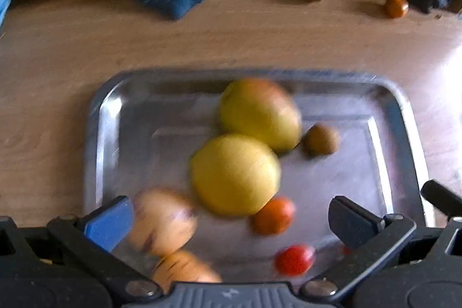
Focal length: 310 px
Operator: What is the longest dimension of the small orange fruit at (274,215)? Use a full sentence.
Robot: The estimate for the length of the small orange fruit at (274,215) is 3.8 cm.
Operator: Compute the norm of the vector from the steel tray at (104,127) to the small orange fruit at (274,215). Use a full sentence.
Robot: Measured point to point, the steel tray at (104,127) and the small orange fruit at (274,215) are 15.1 cm apart.
